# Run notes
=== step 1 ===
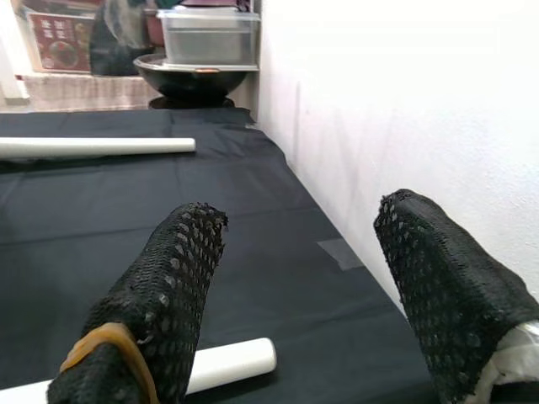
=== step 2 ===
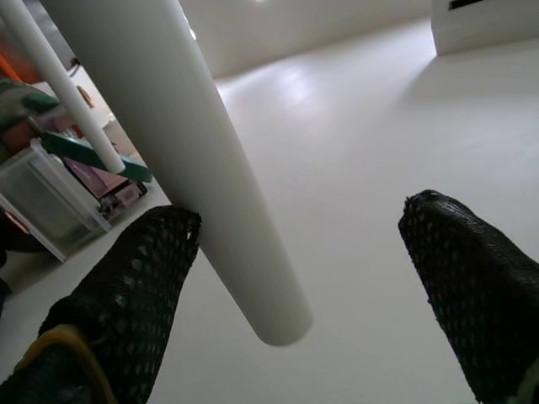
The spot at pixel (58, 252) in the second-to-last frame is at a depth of 413 mm.
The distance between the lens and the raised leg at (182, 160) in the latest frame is 90 mm.
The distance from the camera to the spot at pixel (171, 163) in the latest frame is 91 mm.
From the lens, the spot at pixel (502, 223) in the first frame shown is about 288 mm away.
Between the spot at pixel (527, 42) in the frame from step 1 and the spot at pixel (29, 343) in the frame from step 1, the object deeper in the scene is the spot at pixel (29, 343) in the frame from step 1.
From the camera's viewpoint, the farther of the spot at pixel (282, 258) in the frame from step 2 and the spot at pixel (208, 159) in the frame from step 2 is the spot at pixel (282, 258) in the frame from step 2.
